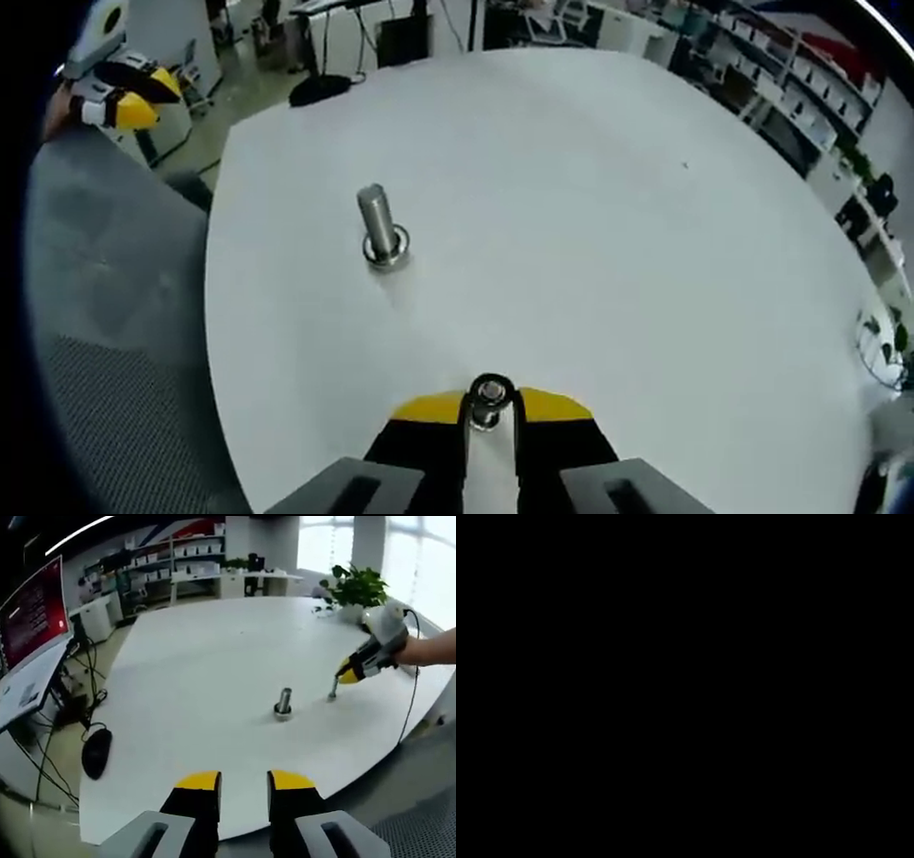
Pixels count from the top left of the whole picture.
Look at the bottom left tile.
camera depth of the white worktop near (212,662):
505 mm
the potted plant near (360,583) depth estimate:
640 mm
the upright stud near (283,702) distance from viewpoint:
319 mm
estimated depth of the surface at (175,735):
325 mm
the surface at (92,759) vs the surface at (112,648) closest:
the surface at (92,759)
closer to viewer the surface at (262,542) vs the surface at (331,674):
the surface at (331,674)
